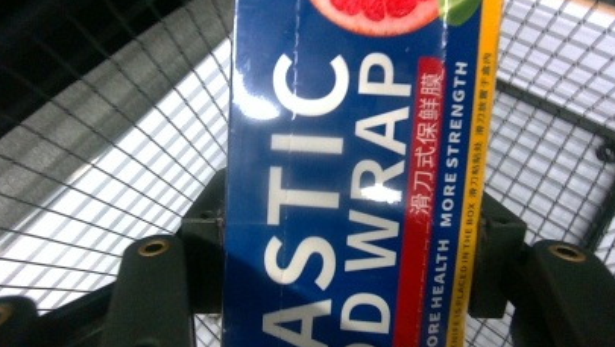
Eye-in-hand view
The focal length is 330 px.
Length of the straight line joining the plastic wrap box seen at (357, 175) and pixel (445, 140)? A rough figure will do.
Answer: 2 centimetres
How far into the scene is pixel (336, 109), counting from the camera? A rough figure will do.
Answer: 6 centimetres
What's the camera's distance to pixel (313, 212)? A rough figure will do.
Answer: 6 centimetres
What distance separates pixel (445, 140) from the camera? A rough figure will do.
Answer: 6 centimetres
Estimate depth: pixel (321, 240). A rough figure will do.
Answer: 7 centimetres
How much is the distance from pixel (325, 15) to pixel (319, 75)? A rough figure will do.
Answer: 1 centimetre
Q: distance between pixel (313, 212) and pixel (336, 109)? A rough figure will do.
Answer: 2 centimetres
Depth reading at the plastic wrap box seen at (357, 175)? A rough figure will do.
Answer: 6 centimetres
